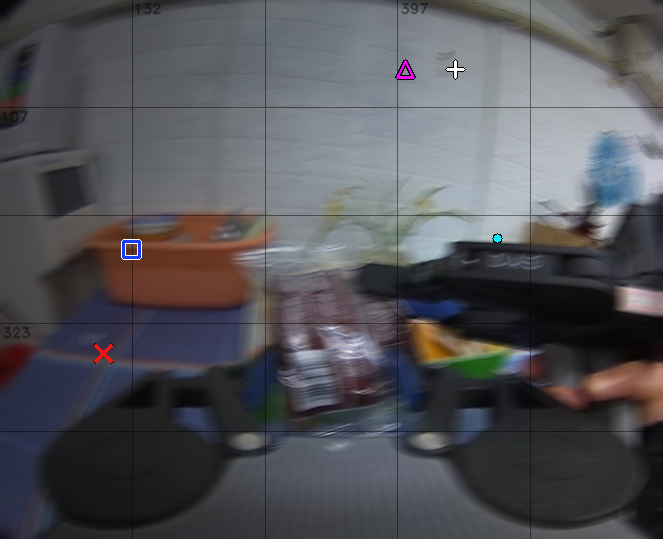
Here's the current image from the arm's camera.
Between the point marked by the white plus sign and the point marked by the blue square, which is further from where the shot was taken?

the point marked by the white plus sign

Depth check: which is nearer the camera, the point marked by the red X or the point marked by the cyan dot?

the point marked by the red X

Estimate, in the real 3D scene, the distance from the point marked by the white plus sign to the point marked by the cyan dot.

roughly 47.5 cm

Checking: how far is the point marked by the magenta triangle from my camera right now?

roughly 59.3 cm

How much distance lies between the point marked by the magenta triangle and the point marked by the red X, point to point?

roughly 79.2 cm

